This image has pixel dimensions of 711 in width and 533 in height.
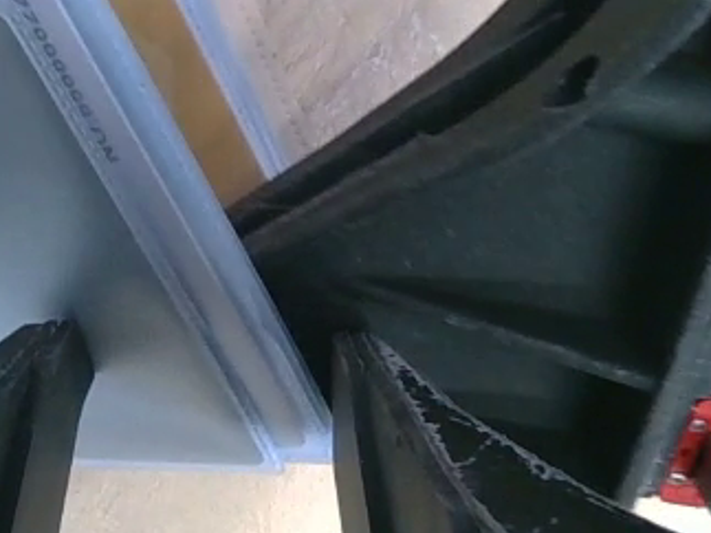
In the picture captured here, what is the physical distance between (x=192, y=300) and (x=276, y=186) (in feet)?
0.132

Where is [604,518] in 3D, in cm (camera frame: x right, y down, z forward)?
(2.0, 2.0, 8.1)

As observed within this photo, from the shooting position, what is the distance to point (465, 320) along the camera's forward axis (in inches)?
5.55

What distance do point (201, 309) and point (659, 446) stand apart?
2.69 inches

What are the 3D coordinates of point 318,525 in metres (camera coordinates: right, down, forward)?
(-0.011, 0.067, 0.253)

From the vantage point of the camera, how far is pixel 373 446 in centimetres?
10.9

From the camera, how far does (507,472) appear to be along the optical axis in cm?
9.2

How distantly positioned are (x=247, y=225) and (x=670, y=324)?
0.217 ft

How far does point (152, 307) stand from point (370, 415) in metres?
0.038

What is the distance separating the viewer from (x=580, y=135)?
131mm

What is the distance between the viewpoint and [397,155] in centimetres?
14.4

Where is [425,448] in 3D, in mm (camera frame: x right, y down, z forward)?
(7, 18, 96)

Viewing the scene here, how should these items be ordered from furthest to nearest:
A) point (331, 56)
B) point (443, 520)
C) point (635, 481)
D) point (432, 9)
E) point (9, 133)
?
point (432, 9)
point (331, 56)
point (635, 481)
point (9, 133)
point (443, 520)

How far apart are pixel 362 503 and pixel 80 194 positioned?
0.053m

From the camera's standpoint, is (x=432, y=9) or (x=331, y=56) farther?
(x=432, y=9)

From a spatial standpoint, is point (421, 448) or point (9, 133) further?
point (9, 133)

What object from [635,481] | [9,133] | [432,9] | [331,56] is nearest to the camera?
[9,133]

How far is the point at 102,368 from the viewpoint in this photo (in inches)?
5.83

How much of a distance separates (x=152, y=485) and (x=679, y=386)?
0.386 ft

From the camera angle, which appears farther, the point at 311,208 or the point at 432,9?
the point at 432,9

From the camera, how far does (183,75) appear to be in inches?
6.72

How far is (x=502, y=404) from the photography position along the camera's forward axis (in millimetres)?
149

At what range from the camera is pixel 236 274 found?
0.126m
